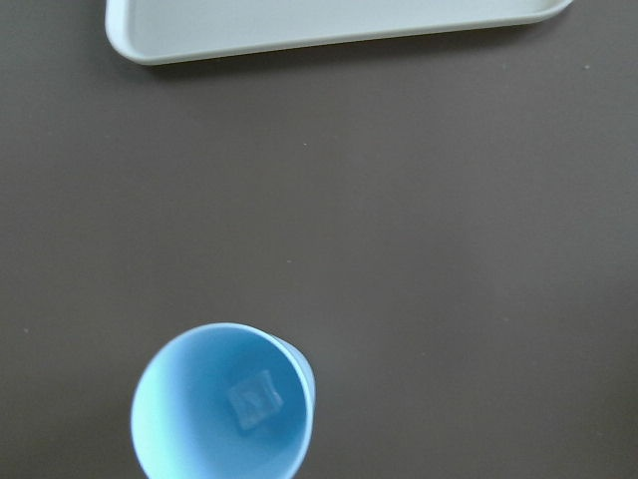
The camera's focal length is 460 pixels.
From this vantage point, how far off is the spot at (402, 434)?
25.6 cm
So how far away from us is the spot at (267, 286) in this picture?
28.1 cm
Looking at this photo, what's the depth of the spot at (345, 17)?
29.8 cm
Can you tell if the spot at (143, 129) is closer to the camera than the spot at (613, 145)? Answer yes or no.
No
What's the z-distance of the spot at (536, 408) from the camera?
24.8 cm
